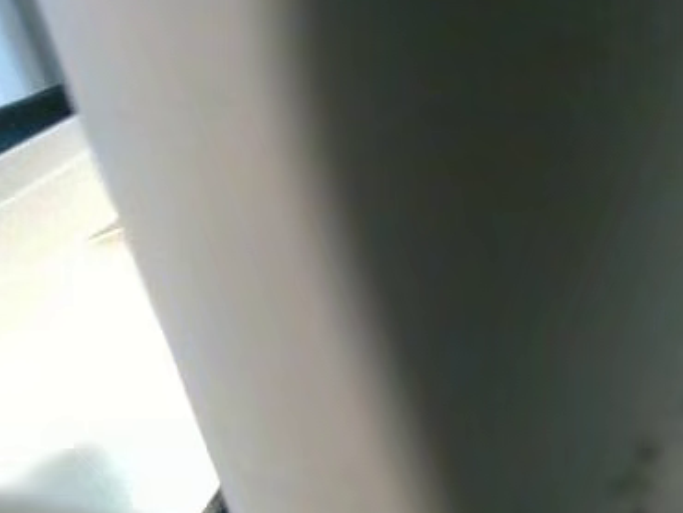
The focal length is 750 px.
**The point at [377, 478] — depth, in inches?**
1.9 inches

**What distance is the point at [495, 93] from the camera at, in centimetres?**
3.8 centimetres

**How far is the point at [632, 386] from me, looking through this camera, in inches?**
1.7 inches

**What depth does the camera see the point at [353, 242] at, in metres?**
0.044 metres

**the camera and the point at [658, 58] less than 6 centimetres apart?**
yes

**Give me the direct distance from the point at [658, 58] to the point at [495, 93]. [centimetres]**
1.0 centimetres

